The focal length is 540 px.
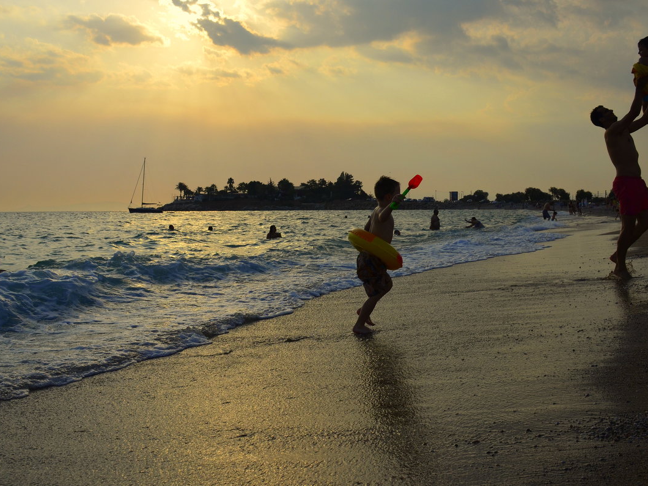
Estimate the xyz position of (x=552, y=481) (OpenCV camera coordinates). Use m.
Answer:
(0.90, 0.94, 2.10)

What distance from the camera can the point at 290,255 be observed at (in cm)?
1597

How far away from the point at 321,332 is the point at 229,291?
13.2ft

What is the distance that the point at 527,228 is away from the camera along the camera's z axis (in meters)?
29.4

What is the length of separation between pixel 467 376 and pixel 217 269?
894cm

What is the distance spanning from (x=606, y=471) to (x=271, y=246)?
19587mm

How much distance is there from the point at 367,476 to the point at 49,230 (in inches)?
1704

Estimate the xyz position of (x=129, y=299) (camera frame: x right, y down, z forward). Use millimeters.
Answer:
(-2989, 865, 8331)

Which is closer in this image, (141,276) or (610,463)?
(610,463)

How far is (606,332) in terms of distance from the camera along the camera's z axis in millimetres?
4315

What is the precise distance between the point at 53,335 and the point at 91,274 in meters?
3.23

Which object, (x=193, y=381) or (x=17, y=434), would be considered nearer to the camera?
(x=17, y=434)

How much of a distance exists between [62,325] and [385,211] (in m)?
3.97

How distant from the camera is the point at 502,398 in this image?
3.08 metres

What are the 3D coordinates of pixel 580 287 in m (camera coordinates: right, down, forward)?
(3.26, 0.57, 6.72)

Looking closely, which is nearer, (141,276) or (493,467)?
(493,467)

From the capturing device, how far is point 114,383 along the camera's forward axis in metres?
4.03

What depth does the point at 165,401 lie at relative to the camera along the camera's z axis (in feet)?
11.5

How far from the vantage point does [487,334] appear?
15.7 feet

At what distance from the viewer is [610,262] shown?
902cm

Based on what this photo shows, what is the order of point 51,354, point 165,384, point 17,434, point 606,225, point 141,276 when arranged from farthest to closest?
point 606,225 → point 141,276 → point 51,354 → point 165,384 → point 17,434

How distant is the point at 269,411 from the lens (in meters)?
3.19

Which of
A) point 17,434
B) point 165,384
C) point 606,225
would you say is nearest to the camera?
point 17,434
